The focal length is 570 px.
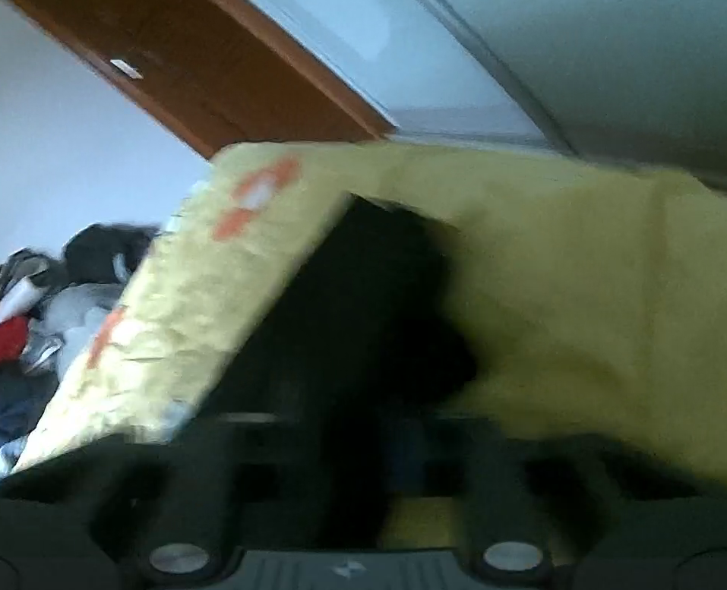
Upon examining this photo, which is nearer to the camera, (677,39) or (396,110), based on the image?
(677,39)

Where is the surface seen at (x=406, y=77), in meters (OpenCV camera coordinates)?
(0.087, -0.437, 1.082)

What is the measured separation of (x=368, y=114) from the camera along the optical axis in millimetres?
1512

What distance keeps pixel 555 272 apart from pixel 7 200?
2610 millimetres

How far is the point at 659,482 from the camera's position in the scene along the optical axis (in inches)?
2.89

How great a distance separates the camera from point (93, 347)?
669 mm

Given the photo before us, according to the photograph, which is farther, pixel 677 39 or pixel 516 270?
pixel 677 39

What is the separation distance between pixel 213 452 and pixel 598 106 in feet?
2.319

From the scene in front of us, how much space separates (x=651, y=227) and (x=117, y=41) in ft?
8.257

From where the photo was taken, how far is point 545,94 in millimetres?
733

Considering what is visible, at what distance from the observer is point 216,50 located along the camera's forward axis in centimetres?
226.9

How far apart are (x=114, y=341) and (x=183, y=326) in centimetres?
22.2

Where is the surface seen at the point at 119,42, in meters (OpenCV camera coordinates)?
(-1.055, -1.083, 2.119)

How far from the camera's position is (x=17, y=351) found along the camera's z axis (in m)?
1.861

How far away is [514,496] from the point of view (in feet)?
0.233

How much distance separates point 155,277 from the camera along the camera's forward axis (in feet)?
1.874

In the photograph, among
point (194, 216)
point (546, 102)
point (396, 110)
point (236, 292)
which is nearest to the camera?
point (236, 292)

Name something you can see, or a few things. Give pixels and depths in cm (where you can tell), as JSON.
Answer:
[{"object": "pants", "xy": [355, 297]}, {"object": "wooden cabinet", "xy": [143, 31], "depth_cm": 213.8}]
